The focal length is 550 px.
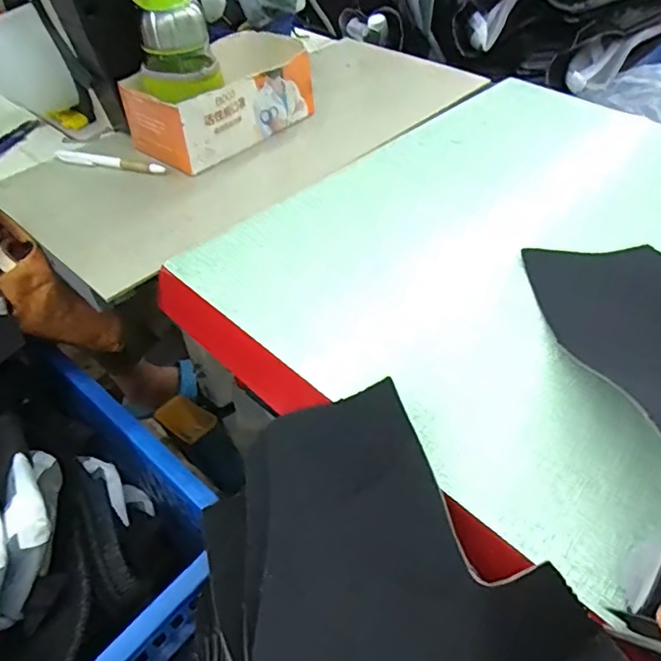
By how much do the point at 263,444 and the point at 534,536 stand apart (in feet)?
0.608

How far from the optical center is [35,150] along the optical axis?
641 millimetres

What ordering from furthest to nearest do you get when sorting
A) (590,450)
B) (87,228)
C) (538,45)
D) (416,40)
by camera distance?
(538,45) > (416,40) > (87,228) > (590,450)

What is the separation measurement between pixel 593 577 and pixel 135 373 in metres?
0.966

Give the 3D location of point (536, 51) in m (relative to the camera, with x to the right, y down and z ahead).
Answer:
(0.406, -0.551, 1.079)

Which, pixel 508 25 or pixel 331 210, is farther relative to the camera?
pixel 508 25

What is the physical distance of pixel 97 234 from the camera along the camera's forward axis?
0.478m

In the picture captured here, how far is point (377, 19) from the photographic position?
953 mm

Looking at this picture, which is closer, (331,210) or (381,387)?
(381,387)

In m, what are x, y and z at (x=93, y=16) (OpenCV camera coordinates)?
(-0.224, -0.296, 0.516)

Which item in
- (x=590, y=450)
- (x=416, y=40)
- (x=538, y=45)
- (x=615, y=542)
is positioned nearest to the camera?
(x=615, y=542)

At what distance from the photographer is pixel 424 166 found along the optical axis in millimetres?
567

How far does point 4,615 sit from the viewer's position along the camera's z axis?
432mm

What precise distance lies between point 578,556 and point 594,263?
0.756 ft

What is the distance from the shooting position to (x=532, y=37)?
1.071 metres

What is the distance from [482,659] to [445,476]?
0.294 ft

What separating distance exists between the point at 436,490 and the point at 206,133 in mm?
414

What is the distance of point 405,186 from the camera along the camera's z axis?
555 millimetres

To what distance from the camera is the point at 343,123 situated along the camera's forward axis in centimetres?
65.1

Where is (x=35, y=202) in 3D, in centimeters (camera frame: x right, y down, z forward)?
(-28.6, -12.3, 52.8)

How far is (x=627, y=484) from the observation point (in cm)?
30.5

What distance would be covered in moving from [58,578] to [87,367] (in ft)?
3.178

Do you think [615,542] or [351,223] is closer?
[615,542]
